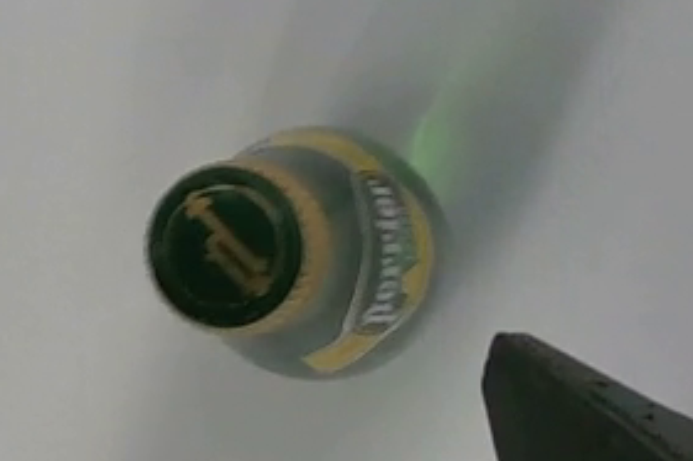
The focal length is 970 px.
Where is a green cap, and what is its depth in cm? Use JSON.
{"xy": [223, 228], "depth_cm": 15.0}
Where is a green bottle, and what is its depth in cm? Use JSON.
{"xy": [299, 247], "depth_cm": 14.8}
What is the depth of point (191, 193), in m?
0.15
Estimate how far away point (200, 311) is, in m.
0.15
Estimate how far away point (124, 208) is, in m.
0.35
